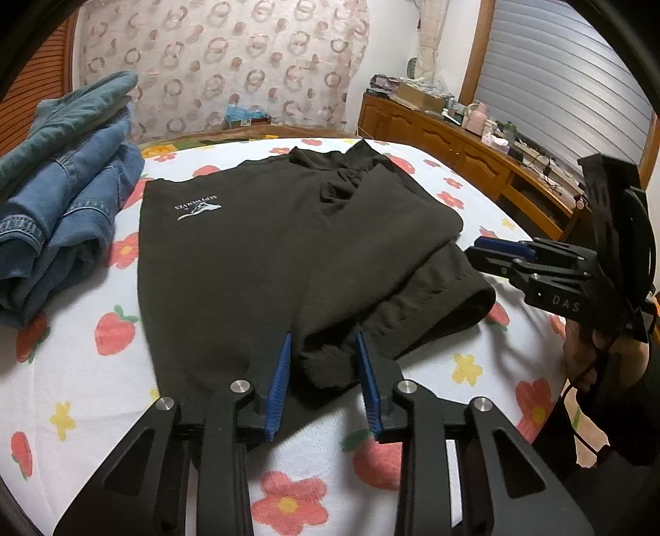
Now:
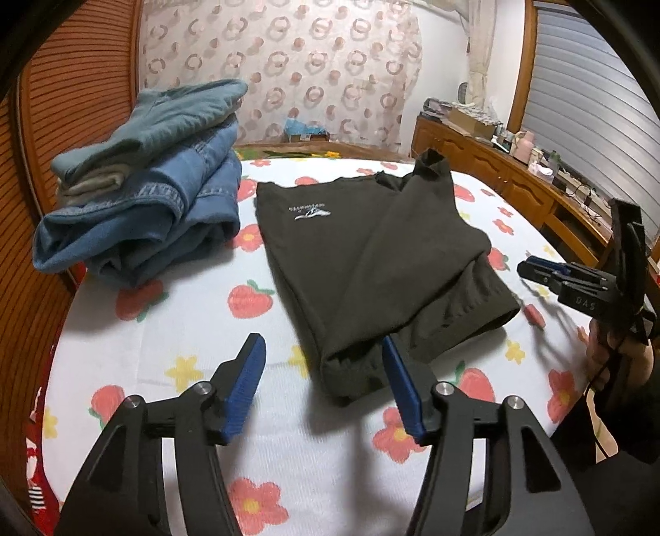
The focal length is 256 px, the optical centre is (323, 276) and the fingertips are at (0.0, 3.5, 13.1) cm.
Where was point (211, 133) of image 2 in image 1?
[87, 138]
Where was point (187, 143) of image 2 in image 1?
[54, 157]
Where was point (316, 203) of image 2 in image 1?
[206, 197]
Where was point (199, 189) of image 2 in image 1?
[67, 206]
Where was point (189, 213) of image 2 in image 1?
[52, 238]
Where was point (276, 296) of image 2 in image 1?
[139, 324]
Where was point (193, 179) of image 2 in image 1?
[52, 199]
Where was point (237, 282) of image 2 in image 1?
[105, 309]
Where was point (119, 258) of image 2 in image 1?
[7, 298]
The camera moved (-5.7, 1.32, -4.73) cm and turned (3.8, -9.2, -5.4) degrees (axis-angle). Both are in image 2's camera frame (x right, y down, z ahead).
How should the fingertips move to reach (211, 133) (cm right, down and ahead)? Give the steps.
Match in image 1: (87, 138)
Lens distortion: too large to triangulate
Estimated depth ≈ 19.8 cm
Right of the camera ≈ -10.7 cm
Down from the camera ≈ -13.6 cm
From the fingertips = (right, down, depth) − fingertips = (-10.7, -13.6, 19.8) − (0.0, 3.5, 13.1) = (-10.7, -17.1, 6.7) cm
Is that point where the fingertips would close? no
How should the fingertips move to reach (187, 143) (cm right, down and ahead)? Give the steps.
Match in image 1: (54, 157)
Lens distortion: too large to triangulate
Estimated depth ≈ 16.4 cm
Right of the camera ≈ -11.0 cm
Down from the camera ≈ -10.8 cm
From the fingertips = (right, down, depth) − fingertips = (-11.0, -10.8, 16.4) − (0.0, 3.5, 13.1) = (-11.0, -14.3, 3.3) cm
Is that point where the fingertips would close? no
